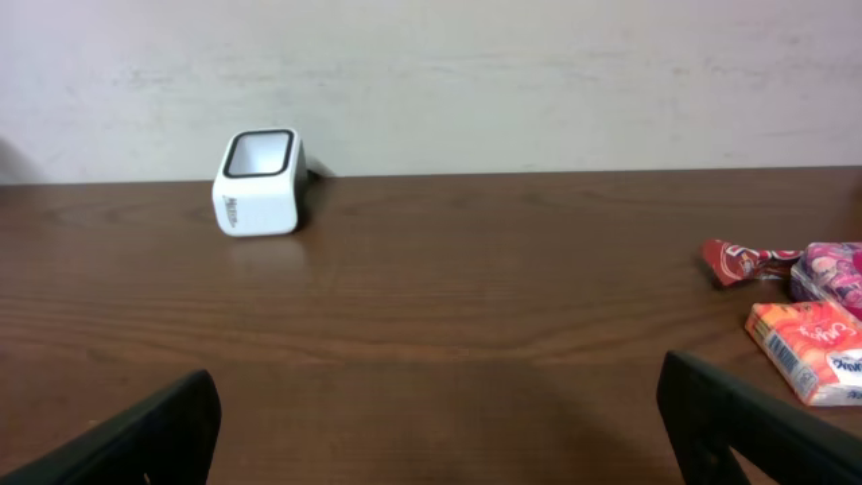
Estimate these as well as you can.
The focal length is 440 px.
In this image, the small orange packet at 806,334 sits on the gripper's right.
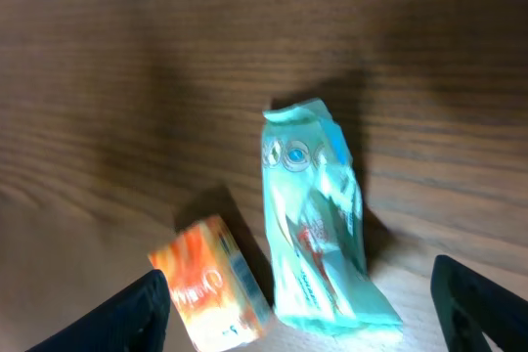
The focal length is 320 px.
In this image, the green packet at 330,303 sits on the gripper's right.
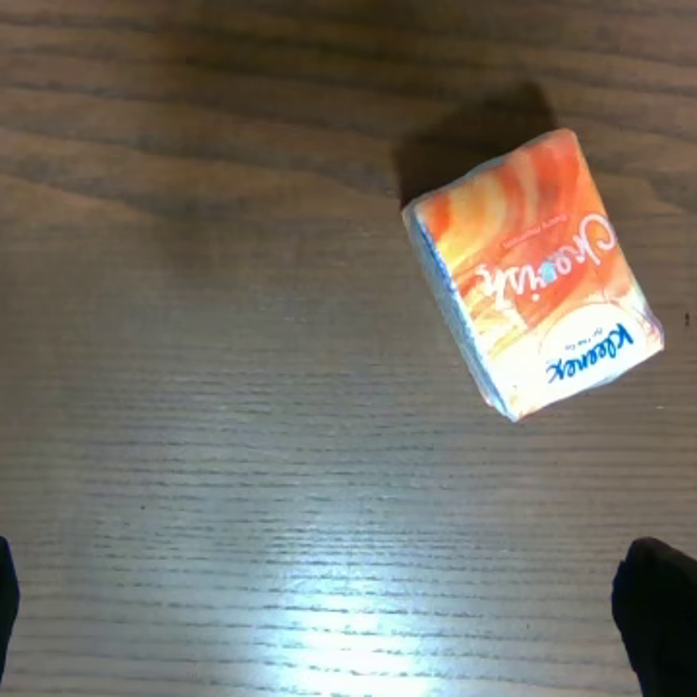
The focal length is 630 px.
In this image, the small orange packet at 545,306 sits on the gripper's right.
